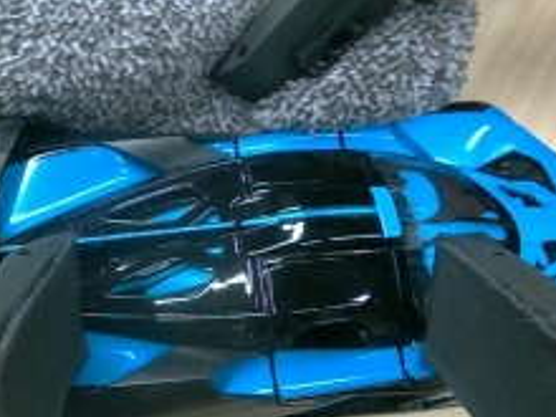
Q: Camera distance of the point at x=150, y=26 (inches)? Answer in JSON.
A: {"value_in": 4.6}
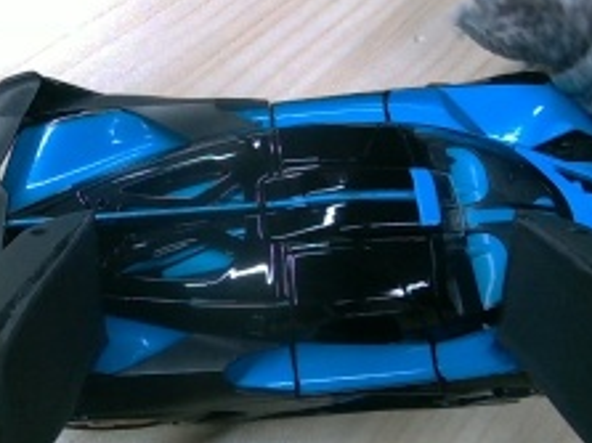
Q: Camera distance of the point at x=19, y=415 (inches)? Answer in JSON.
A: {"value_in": 2.5}
